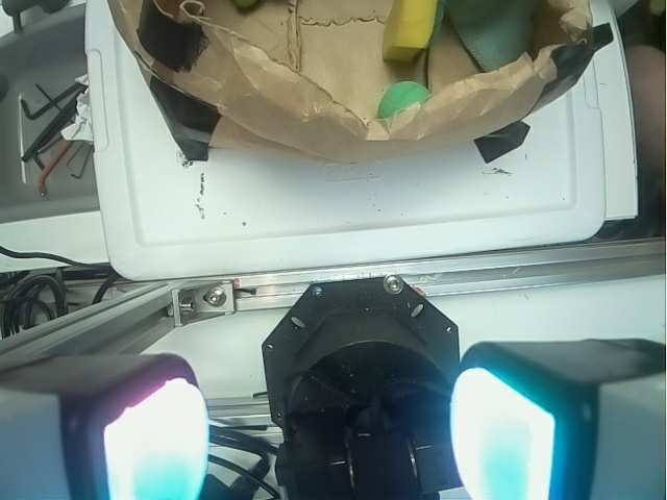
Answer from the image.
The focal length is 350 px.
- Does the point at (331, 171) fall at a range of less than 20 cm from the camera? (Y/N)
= N.
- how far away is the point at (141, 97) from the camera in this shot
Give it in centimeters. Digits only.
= 25.8
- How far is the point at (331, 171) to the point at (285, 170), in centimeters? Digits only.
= 3.5
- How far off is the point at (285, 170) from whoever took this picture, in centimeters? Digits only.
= 25.9
